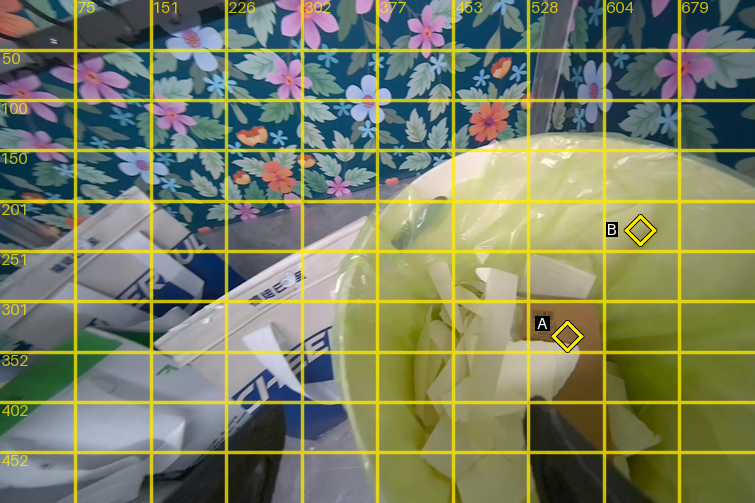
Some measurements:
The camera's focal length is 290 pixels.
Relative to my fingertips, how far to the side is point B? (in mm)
177 right
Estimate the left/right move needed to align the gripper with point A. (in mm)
171 right
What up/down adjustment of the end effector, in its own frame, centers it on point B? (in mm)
5 up
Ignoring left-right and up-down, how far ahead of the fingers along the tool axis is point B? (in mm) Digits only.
134
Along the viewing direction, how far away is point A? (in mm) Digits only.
293
